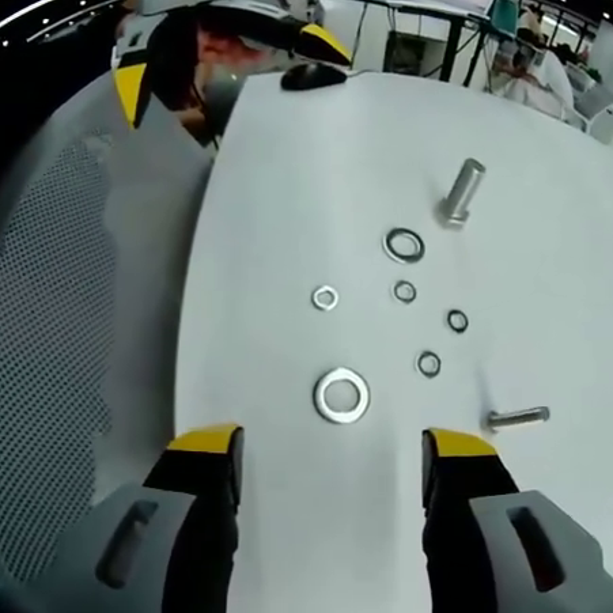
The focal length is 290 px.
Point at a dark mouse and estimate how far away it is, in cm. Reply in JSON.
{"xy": [307, 75], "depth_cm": 34.2}
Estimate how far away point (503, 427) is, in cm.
14.5
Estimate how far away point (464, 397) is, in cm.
17.4
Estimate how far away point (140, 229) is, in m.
0.191
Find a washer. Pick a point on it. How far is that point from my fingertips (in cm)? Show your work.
Where the fingertips would meet: pixel (328, 437), depth ≈ 12.5 cm
Washer: pixel (339, 374), depth ≈ 18.2 cm
Ahead = object depth − fingertip depth = 18.2 − 12.5 = 5.7 cm
Right of the fingertips ≈ 0.8 cm
Down from the fingertips ≈ -1.7 cm
Distance = √(ahead² + right² + down²) = √(5.7² + 0.8² + (-1.7)²) = 6.0 cm
